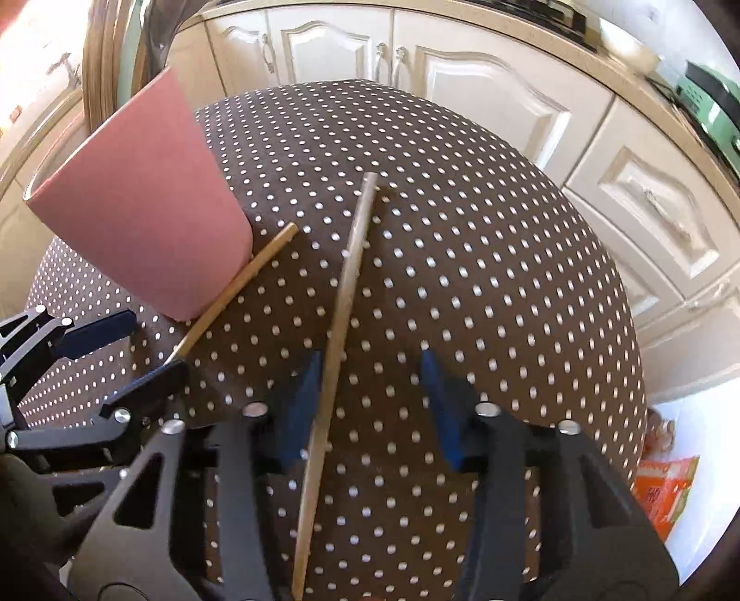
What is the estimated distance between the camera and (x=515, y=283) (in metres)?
0.138

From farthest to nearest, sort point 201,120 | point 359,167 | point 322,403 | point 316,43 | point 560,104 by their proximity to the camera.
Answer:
point 316,43 → point 560,104 → point 201,120 → point 359,167 → point 322,403

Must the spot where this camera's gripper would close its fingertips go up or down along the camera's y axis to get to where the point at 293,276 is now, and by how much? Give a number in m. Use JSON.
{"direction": "up", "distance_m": 0.041}

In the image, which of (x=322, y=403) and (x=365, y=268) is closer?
(x=322, y=403)

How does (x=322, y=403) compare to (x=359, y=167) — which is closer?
(x=322, y=403)

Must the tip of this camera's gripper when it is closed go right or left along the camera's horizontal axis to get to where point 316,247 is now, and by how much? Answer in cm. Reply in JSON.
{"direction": "left", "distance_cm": 3.1}

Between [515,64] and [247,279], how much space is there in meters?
0.487

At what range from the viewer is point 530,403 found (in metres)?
0.112

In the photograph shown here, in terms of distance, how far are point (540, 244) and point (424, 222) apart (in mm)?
73

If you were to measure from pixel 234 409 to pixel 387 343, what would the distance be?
7.8 cm

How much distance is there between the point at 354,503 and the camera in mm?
94

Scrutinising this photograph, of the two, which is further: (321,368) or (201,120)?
(201,120)

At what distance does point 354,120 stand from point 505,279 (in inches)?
6.48

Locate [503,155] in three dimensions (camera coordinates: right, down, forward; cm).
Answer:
(10.0, -10.0, 18.6)

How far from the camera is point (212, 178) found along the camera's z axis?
0.348 ft

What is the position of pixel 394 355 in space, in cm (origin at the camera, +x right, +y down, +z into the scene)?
(1.0, 3.1, 12.3)

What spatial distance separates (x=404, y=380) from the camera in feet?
0.389

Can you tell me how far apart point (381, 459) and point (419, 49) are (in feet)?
1.933

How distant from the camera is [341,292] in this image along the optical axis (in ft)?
0.434

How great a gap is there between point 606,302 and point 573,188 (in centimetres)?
41.0

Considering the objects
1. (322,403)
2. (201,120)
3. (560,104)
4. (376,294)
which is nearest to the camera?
(322,403)

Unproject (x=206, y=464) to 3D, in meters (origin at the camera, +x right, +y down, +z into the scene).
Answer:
(-0.048, 0.053, 0.061)

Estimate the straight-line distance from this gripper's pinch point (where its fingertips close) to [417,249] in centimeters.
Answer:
6.1

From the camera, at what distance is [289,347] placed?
4.90 inches

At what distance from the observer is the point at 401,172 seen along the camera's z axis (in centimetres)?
17.2

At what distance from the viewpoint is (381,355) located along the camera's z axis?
0.124 m

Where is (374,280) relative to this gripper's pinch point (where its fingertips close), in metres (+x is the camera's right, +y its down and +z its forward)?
(0.000, -0.039, 0.009)
